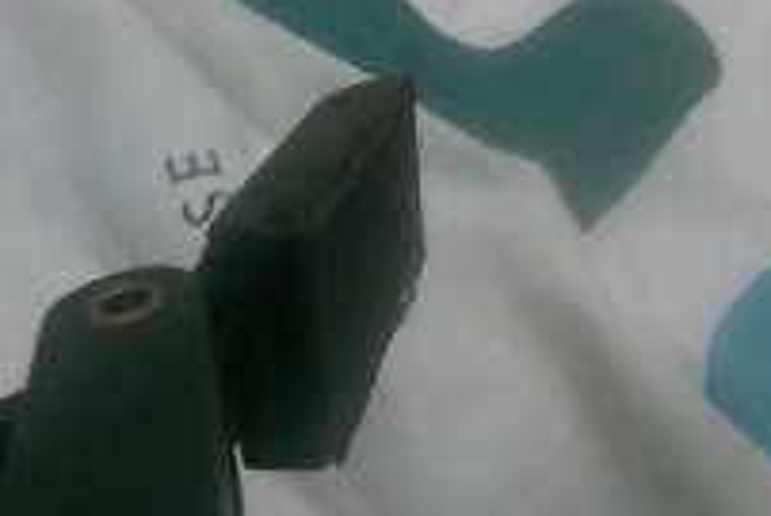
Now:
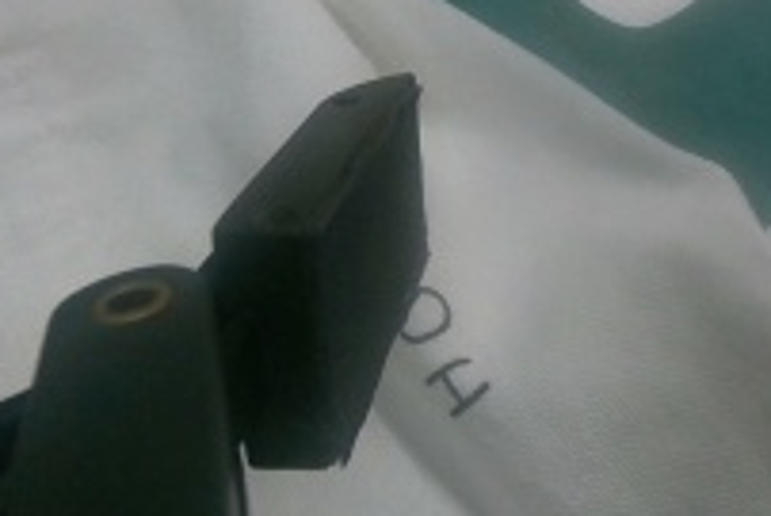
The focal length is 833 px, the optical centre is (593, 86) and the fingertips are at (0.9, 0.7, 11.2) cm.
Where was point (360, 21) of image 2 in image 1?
[213, 58]
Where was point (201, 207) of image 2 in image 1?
[59, 242]
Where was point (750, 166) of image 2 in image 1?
[584, 167]
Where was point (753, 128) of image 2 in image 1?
[590, 132]
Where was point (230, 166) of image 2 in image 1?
[85, 201]
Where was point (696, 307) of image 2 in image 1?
[530, 307]
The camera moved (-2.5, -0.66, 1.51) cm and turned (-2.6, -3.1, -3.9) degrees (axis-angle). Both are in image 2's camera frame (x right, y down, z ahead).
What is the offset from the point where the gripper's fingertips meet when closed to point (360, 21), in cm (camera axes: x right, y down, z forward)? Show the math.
Match in image 1: (213, 58)
Lens distortion: small
Without the rotation = (213, 58) rotated by (2.6, 3.1, 3.9) degrees = (269, -3)
Disparity in x = 269 - 360 = -91 px
Pixels from centre = 269 - 593 = -324 px
Depth = (focal length * move right - pixels from centre * move ahead) / disparity = (833 * (-2.5) - (-324) * 1.51) / (-91) = (-2082.5 - (-489.24)) / (-91) = -1593.26 / (-91) = 17.5 cm
Right of the camera = (x - centre x) * depth / focal length = (360 - 593) * 17.5 / 833 = -4.9 cm
Down from the camera = (y - centre y) * depth / focal length = (21 - 86) * 17.5 / 833 = -1.4 cm
From the fingertips = (right, down, depth) - fingertips = (-4.9, -1.4, 17.5) - (0.9, 0.7, 11.2) = (-5.8, -2.1, 6.3) cm
Would closing now pinch that exact spot? no
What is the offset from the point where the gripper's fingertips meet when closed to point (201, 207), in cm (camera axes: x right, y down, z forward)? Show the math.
Match in image 1: (59, 242)
Lens distortion: small
Without the rotation = (59, 242) rotated by (2.6, 3.1, 3.9) degrees = (116, 165)
Disparity in x = 116 - 201 = -85 px
Pixels from centre = 116 - 593 = -477 px
Depth = (focal length * move right - pixels from centre * move ahead) / disparity = (833 * (-2.5) - (-477) * 1.51) / (-85) = (-2082.5 - (-720.27)) / (-85) = -1362.23 / (-85) = 16.0 cm
Right of the camera = (x - centre x) * depth / focal length = (201 - 593) * 16.0 / 833 = -7.5 cm
Down from the camera = (y - centre y) * depth / focal length = (207 - 86) * 16.0 / 833 = 2.3 cm
From the fingertips = (right, down, depth) - fingertips = (-7.5, 2.3, 16.0) - (0.9, 0.7, 11.2) = (-8.4, 1.6, 4.8) cm
Would closing now pinch that exact spot? no
